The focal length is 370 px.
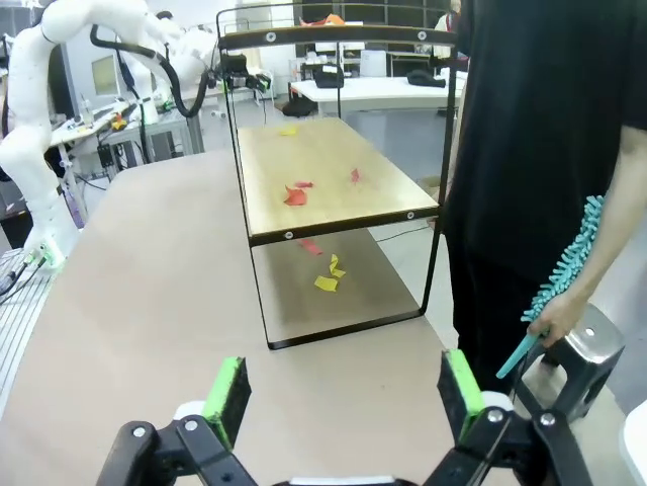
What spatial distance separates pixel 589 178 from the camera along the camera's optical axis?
395mm

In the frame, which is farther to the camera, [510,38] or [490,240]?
[490,240]

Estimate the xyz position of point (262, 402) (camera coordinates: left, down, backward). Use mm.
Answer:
(52, 156, -363)

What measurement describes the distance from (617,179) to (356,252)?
40.3cm

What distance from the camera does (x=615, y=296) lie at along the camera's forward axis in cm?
130.3

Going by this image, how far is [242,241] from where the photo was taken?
2.081 feet

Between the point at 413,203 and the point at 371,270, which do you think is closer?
the point at 413,203

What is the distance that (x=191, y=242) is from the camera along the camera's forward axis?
2.152ft

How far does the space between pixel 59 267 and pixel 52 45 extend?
59.9 centimetres

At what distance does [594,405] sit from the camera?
1.03 metres

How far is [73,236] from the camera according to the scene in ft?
2.93

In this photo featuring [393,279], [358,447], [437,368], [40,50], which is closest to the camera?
[358,447]

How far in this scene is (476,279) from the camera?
652 millimetres

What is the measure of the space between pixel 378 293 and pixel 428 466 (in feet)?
0.80

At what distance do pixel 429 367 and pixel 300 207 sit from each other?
0.22m

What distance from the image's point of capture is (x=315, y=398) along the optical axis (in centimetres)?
35.9

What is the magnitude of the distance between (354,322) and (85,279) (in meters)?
0.51

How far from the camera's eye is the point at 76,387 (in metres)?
0.40

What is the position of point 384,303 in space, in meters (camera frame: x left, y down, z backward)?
(-0.093, 0.064, -0.464)

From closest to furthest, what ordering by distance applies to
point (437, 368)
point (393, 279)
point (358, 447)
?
point (358, 447) < point (437, 368) < point (393, 279)

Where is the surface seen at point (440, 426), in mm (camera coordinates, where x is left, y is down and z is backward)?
(-121, 164, -309)

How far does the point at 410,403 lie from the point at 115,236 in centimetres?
68.1

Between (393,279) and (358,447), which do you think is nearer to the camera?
(358,447)
